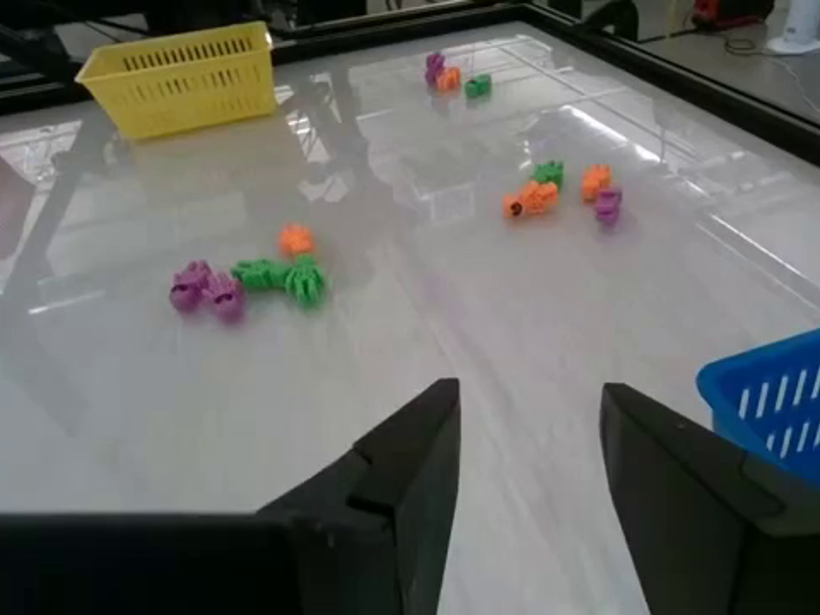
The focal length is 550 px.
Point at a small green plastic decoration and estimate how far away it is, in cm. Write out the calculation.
Location: (263, 274)
Opposite edges: (240, 281), (325, 281)
Apparent size = 325 - 240 = 85 px
True size ≈ 5.9 cm
Depth = focal length * true size / apparent size = 550 * 5.9 / 85 = 38.2 cm
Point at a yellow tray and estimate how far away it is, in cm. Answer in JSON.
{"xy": [180, 82], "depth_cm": 55.5}
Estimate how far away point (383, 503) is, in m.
0.06
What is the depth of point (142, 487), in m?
0.28
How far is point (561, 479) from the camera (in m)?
0.27
